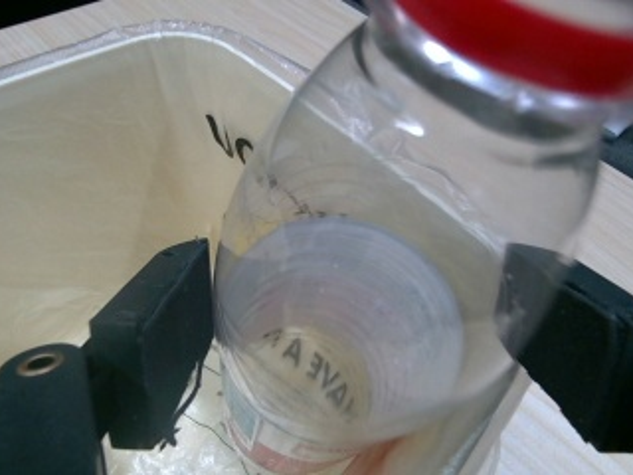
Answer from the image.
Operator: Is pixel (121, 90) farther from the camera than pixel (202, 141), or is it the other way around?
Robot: pixel (202, 141)
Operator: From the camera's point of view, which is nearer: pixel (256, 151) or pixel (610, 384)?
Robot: pixel (610, 384)
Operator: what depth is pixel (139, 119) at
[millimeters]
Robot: 166
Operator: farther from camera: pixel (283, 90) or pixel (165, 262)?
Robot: pixel (283, 90)
